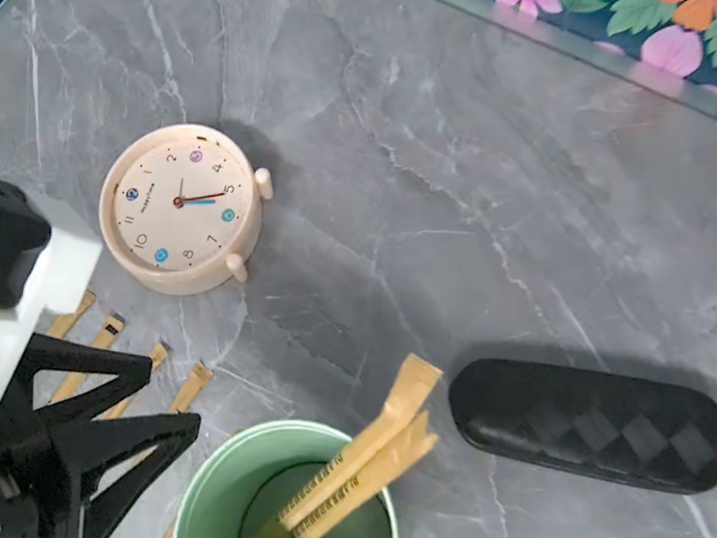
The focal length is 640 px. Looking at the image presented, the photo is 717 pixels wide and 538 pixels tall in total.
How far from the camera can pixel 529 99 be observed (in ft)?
1.814

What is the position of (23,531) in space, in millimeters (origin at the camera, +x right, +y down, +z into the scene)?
(-110, 81, 194)

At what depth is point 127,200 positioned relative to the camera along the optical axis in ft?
1.615

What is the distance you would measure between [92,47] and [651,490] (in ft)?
1.845

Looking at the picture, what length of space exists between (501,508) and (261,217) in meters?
0.261

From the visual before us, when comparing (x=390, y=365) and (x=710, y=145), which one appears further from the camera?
(x=710, y=145)

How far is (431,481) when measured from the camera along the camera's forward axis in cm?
44.3

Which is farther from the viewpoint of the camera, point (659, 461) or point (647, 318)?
point (647, 318)

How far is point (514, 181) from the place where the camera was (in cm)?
52.6

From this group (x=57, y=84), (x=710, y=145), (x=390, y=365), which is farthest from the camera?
(x=57, y=84)

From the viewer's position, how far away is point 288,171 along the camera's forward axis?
53.3cm

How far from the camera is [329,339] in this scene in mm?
479

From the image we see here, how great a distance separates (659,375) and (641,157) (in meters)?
0.157

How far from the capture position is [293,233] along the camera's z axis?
0.512 metres

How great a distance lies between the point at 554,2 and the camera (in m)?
0.561

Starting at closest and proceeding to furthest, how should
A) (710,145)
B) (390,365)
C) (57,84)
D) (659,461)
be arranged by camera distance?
(659,461), (390,365), (710,145), (57,84)

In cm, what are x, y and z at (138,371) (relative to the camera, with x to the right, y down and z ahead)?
(-10.6, 4.6, 29.6)

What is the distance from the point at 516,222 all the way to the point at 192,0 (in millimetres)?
356

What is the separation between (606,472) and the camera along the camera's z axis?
0.413 meters

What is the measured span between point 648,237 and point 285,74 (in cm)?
30.9

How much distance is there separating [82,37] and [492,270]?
0.429m

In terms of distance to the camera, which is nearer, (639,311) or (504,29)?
(639,311)

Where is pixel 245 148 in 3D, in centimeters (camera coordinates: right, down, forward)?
(-9.8, -9.5, 54.2)
